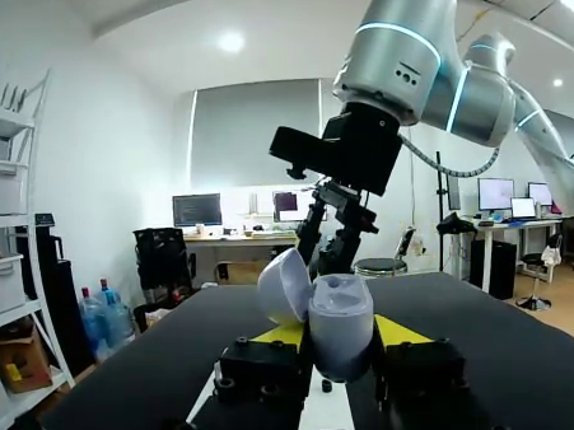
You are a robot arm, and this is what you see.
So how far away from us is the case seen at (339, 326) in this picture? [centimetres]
9
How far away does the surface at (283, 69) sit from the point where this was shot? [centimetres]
262
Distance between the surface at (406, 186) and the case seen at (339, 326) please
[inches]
117
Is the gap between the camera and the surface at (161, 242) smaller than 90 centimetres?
no
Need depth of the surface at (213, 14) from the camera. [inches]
62
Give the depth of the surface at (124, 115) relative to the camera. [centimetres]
215
